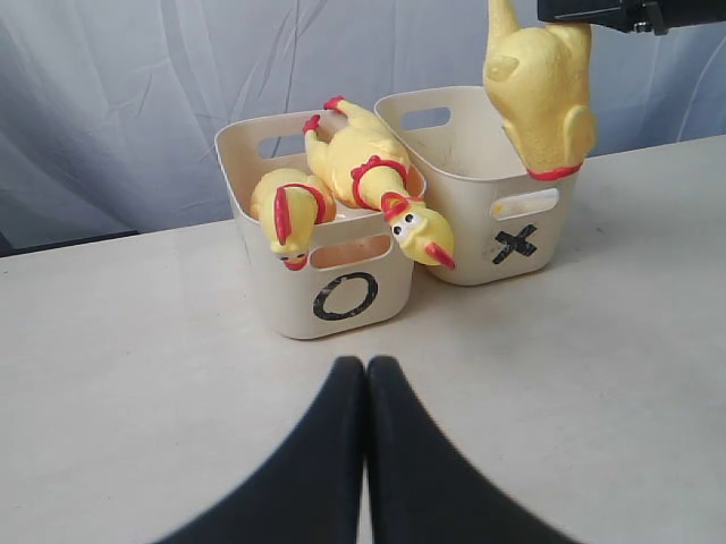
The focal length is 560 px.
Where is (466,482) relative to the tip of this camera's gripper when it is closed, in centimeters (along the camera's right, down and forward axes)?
(1.2, -0.2, -4.8)

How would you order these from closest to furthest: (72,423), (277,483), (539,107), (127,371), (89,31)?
(277,483) < (539,107) < (72,423) < (127,371) < (89,31)

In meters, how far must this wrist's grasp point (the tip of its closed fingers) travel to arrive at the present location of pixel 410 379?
0.41

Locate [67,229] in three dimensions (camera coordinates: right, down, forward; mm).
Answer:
(-517, -29, 990)

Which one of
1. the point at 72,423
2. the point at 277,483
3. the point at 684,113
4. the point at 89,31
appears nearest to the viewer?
the point at 277,483

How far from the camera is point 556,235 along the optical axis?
625 mm

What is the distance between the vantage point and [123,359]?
1.784ft

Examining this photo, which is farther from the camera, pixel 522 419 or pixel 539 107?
pixel 522 419

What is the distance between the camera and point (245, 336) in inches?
22.41

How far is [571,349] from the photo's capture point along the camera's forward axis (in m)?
0.55

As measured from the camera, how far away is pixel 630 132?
1034 mm

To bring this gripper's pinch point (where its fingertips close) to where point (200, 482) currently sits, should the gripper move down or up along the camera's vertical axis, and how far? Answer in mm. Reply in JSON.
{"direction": "down", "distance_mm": 152}

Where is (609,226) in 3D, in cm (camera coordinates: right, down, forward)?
(32.4, -2.6, 73.4)

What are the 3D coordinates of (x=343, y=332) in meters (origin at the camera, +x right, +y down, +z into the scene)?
(-0.019, 0.089, 0.571)

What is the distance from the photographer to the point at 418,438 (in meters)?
0.08

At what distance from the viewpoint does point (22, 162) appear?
890mm

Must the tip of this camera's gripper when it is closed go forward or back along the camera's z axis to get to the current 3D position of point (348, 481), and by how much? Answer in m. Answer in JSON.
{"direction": "back", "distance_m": 0.047}

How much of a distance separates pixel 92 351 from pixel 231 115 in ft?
1.35

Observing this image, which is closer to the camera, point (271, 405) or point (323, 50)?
point (271, 405)

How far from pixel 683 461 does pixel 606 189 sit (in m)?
0.45

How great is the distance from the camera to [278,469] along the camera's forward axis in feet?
0.24

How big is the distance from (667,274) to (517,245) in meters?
0.19

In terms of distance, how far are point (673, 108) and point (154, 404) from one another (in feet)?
3.25

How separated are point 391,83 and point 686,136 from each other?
608mm

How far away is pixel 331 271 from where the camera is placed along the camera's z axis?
1.655 feet

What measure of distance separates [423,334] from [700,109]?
80.7 cm

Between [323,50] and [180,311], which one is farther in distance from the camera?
[323,50]
